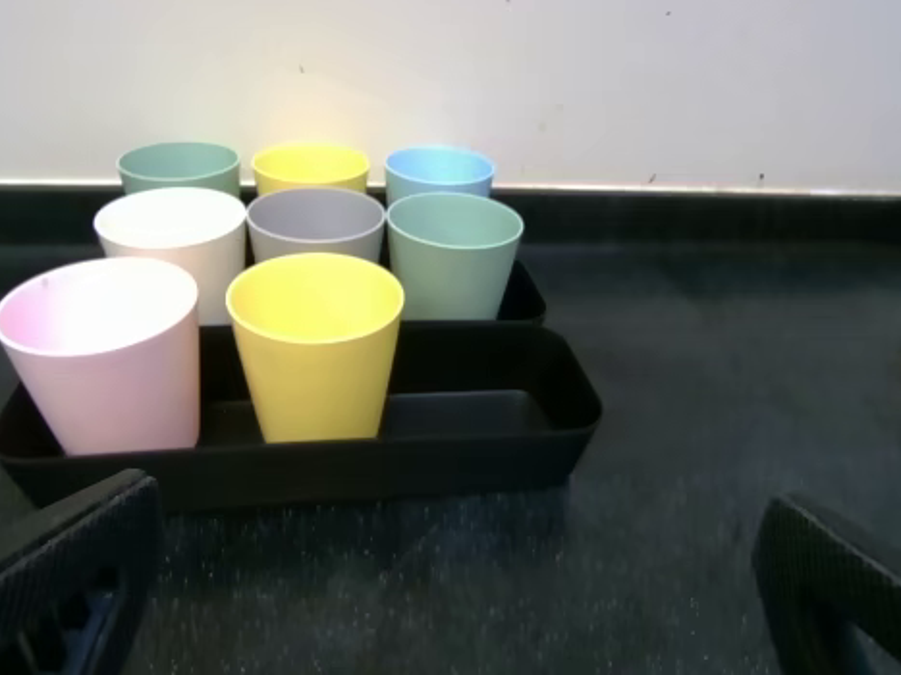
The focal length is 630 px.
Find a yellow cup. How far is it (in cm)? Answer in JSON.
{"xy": [313, 301], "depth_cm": 30.2}
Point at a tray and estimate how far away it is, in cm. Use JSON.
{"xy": [492, 411], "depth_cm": 33.7}
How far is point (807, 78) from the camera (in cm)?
48.8
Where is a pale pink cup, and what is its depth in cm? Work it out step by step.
Location: (95, 324)
Edges: (95, 261), (95, 452)
Span in pixels = 452 − 261 = 191 px
True span ≈ 8.3 cm
Depth = focal length × true span / span in pixels = 630 × 8.3 / 191 = 27.4 cm
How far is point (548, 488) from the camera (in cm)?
29.8
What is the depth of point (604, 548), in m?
0.272
